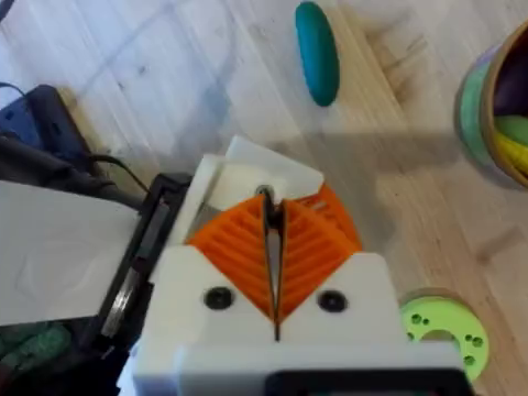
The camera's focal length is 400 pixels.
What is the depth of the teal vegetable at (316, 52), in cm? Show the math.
Physical size: about 3.1 cm
Edge pixels: (300, 56), (336, 49)
Size in pixels = sqrt((336 - 300)^2 + (56 - 49)^2) = 37 px
Depth = focal length * physical size / size in pixels = 400 * 3.1 / 37 = 33.5 cm
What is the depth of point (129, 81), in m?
0.394
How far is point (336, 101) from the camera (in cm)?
37.3
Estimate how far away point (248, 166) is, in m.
0.215
